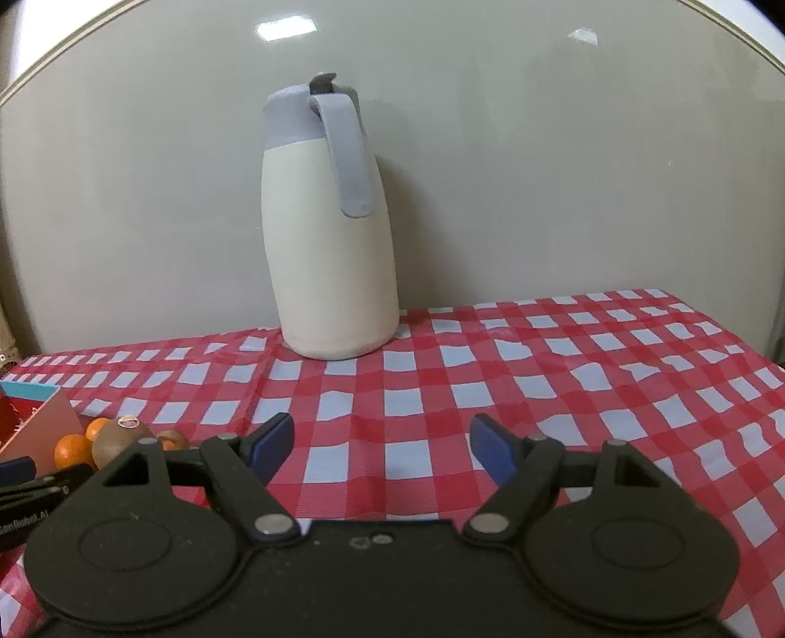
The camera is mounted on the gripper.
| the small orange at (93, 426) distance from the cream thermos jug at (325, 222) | 10.7 inches |
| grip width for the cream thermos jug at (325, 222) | 4.7 inches |
